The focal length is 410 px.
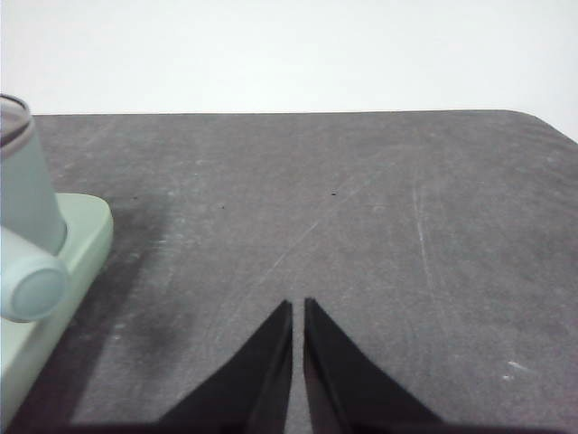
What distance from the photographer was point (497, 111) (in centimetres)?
72.9

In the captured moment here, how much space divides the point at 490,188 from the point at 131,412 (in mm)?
436

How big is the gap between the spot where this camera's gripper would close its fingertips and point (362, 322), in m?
0.197

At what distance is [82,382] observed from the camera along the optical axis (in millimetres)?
261

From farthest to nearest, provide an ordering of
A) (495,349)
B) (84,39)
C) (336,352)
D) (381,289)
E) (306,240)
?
(84,39), (306,240), (381,289), (495,349), (336,352)

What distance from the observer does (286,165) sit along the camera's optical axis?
0.534 metres

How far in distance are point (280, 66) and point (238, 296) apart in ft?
1.503

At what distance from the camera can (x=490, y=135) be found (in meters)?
0.634

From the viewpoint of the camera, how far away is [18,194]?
243 mm

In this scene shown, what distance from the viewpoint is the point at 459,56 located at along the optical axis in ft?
2.176

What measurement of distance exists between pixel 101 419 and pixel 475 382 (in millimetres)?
233

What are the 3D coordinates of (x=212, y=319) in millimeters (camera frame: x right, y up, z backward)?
(-63, -78, -308)

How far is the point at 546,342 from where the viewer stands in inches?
11.61

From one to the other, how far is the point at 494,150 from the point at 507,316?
13.27 inches

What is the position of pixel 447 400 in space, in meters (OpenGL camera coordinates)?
(0.094, -0.115, -0.256)

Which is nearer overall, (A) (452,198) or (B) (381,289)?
(B) (381,289)

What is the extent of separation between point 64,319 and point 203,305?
0.312ft

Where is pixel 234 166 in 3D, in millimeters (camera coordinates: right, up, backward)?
(-81, 64, -531)

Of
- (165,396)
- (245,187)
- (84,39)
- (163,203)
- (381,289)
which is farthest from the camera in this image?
(84,39)

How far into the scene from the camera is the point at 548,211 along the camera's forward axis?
44.7 centimetres

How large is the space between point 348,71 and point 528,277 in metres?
0.446

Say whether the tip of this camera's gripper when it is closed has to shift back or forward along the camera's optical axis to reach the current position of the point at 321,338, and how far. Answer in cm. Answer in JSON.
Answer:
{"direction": "back", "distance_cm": 2.8}

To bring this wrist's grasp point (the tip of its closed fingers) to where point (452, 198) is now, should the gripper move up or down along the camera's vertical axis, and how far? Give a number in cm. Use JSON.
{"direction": "up", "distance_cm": 4.9}

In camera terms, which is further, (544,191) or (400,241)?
(544,191)

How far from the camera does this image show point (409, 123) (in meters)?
0.673

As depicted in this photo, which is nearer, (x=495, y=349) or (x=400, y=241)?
(x=495, y=349)

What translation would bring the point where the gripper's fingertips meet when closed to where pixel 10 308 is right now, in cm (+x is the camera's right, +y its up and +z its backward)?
(-11.9, -0.9, -4.6)
